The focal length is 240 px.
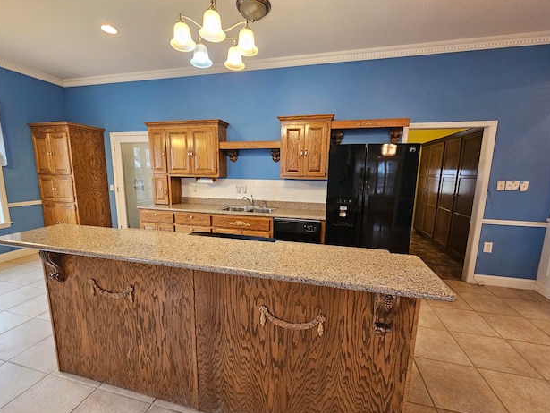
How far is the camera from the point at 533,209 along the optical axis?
2.91 m

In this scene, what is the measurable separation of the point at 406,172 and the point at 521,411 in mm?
2022

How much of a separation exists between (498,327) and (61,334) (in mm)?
3576

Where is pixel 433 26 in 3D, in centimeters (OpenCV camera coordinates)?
(164, -187, 256)

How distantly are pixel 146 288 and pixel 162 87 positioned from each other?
11.7 feet

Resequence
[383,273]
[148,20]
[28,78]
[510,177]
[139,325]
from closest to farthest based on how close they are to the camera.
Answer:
1. [383,273]
2. [139,325]
3. [148,20]
4. [510,177]
5. [28,78]

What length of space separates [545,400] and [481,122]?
2.73 meters

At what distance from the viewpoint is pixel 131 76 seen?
12.7 ft

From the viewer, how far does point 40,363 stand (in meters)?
1.76

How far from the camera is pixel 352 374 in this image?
1.13m

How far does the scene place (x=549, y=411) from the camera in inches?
57.8

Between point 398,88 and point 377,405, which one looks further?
point 398,88

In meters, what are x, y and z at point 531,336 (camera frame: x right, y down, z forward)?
(2.25, 1.14, 2.15)

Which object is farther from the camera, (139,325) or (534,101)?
(534,101)

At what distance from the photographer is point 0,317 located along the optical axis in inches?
89.6

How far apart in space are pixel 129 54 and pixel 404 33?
340 cm

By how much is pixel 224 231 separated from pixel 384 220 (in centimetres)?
202

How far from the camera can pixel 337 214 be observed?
116 inches

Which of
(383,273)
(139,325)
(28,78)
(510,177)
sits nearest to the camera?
(383,273)

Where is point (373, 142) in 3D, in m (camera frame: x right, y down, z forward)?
(1.29, -0.84, 3.22)

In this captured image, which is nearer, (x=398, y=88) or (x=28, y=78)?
(x=398, y=88)

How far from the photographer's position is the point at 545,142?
9.20ft

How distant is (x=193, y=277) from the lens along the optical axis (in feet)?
4.14
